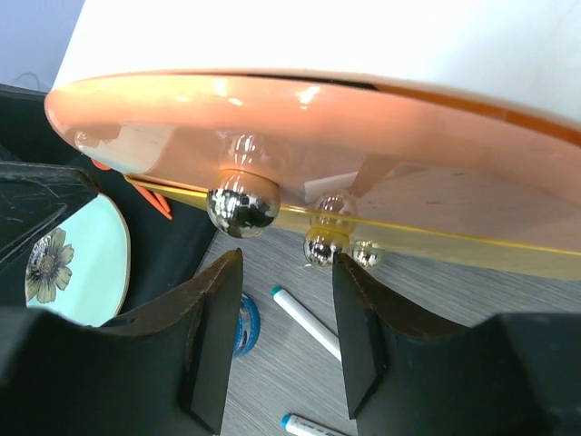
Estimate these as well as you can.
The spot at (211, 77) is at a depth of 0.064 m.
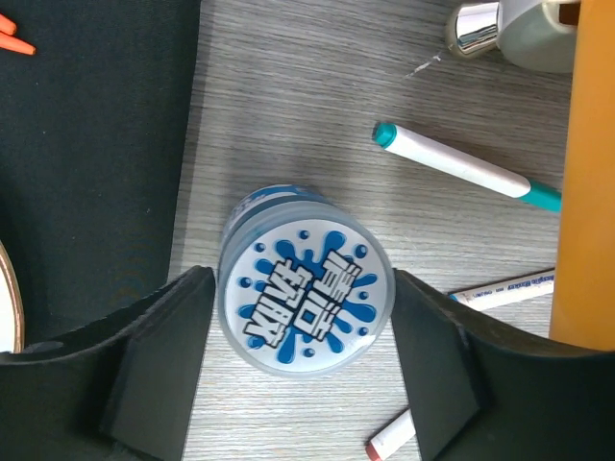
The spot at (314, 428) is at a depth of 0.231 m.
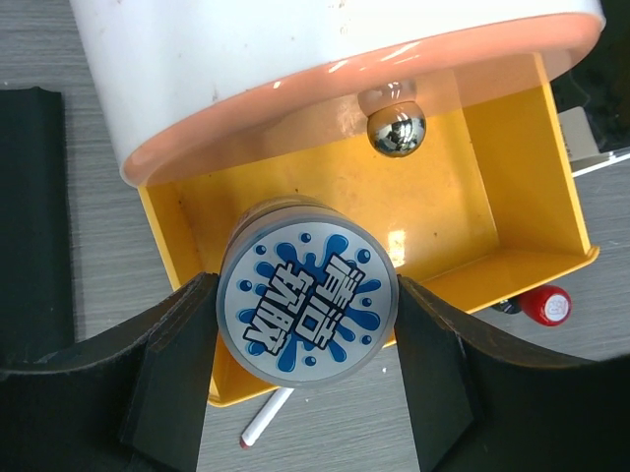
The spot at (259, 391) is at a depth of 0.181 m.
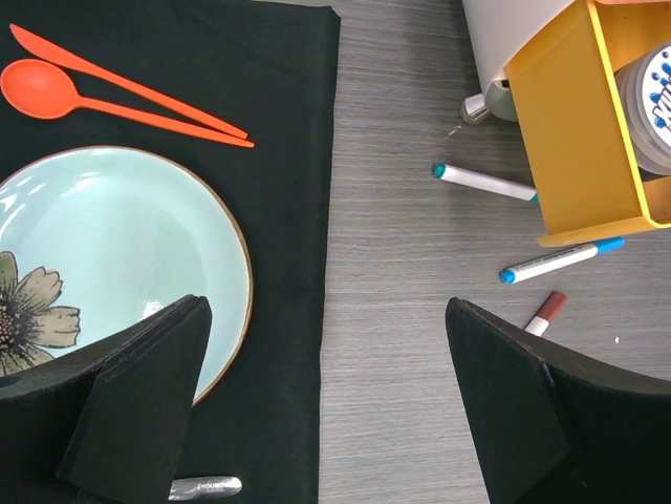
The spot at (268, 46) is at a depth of 0.331 m.
